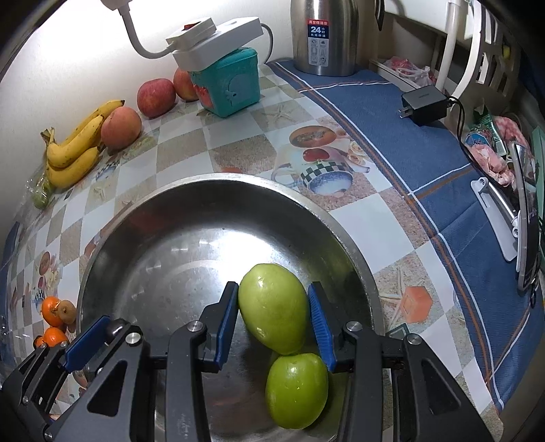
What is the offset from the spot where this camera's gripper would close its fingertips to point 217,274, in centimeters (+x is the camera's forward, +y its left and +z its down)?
(2.4, 4.2, -0.5)

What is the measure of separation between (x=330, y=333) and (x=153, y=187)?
218 mm

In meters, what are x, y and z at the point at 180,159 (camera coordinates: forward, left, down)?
(0.214, 0.106, -0.086)

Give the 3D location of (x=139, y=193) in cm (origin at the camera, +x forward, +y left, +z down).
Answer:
(20.0, 14.9, -4.6)

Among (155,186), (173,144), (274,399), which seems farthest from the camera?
(173,144)

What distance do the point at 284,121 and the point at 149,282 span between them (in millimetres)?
227

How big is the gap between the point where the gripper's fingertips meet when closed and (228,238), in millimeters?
60

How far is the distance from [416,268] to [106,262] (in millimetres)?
262

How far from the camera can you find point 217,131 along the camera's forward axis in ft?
0.76

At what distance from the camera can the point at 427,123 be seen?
218 millimetres

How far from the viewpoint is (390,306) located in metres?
0.13

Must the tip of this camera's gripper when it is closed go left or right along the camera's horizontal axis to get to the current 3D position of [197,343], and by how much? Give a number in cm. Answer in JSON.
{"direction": "left", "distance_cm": 3.0}

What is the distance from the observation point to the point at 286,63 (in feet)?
1.10

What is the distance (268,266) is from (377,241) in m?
0.09

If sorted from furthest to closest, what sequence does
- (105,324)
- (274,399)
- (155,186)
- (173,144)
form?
(173,144) > (155,186) > (105,324) > (274,399)

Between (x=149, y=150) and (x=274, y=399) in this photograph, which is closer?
(x=274, y=399)

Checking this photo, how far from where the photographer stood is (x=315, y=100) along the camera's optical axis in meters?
0.24

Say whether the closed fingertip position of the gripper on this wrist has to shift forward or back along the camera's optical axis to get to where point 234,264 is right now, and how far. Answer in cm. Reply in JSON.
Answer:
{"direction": "forward", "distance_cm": 2.6}

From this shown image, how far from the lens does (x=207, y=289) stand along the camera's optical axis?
149 millimetres

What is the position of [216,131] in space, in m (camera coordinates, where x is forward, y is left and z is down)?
(0.232, 0.069, -0.128)

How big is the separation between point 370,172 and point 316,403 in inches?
7.61

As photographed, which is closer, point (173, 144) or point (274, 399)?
point (274, 399)

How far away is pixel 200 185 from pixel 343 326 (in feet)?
0.46

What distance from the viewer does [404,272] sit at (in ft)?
0.45

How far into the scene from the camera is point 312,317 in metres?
0.10

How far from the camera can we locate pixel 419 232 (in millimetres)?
149

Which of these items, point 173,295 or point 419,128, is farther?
point 419,128
